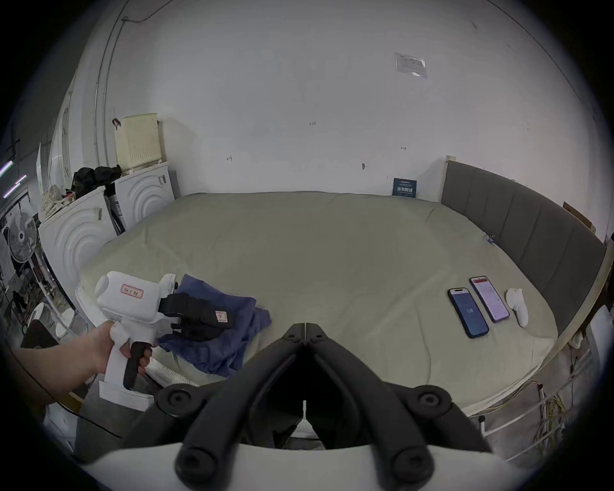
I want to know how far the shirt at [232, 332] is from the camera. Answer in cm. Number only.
26.3

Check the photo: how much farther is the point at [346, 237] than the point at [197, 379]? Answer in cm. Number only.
39.5

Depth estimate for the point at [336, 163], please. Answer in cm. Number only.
112.2

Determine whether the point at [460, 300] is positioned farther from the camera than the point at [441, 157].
no

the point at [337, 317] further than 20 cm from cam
yes

